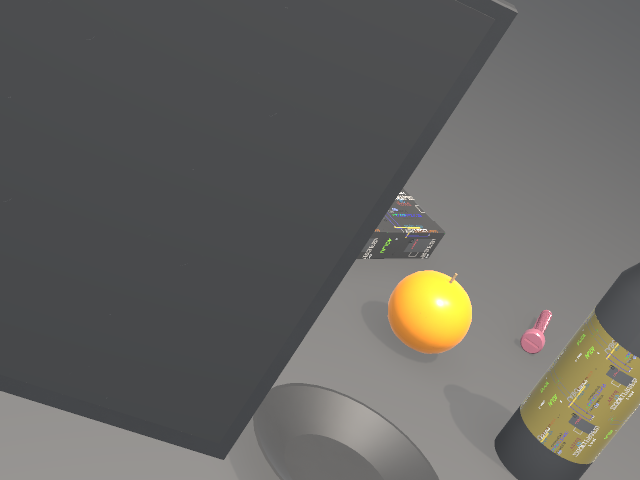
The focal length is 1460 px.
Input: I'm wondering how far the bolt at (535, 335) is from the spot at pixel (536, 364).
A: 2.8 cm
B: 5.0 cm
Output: A
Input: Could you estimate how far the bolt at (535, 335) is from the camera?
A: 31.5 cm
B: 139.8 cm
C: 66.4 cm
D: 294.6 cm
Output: B
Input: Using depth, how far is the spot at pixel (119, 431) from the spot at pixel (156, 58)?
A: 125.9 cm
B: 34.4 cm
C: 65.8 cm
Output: B
